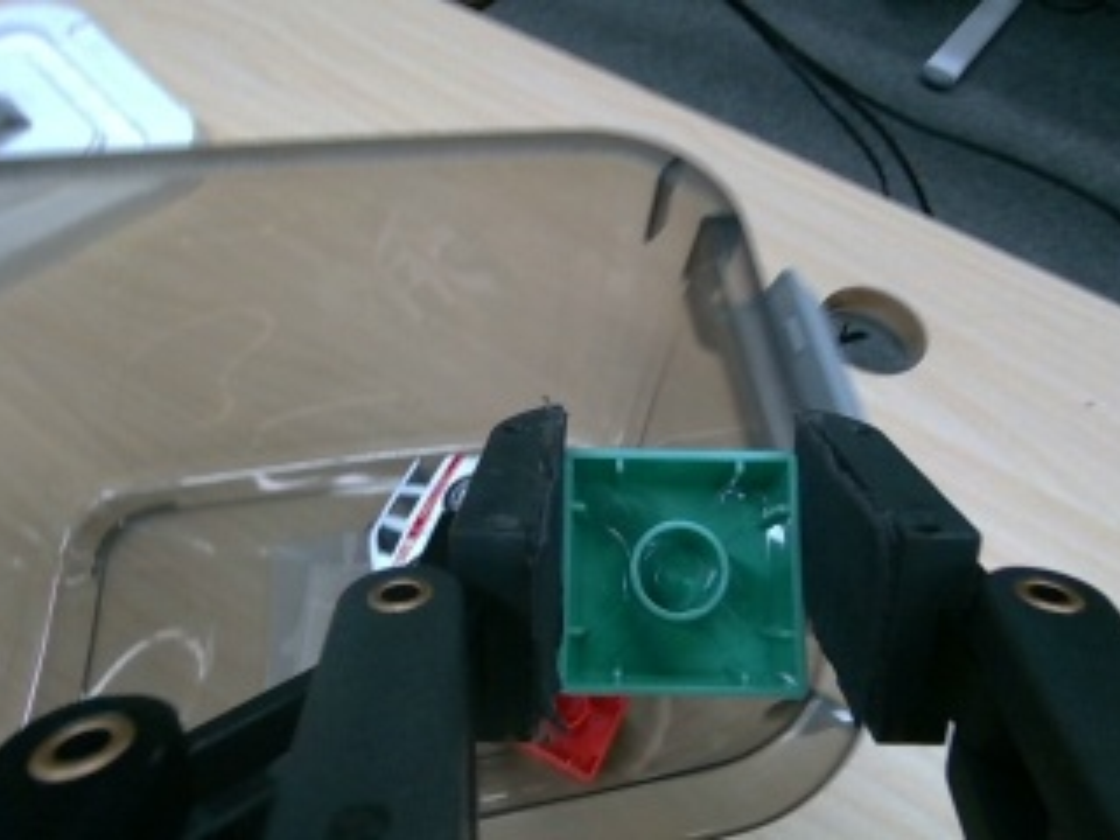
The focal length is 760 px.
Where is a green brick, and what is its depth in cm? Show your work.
Location: (680, 575)
Opposite edges: (680, 453), (680, 691)
Size in pixels = 691 − 453 = 238 px
Physical size ≈ 3.0 cm
Distance from the camera = focal length × physical size ÷ size in pixels = 760 × 3.0 ÷ 238 = 9.6 cm
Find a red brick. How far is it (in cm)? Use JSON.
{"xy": [575, 733], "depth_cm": 21.7}
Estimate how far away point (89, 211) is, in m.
0.187
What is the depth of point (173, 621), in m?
0.250
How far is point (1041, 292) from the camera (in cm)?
36.1
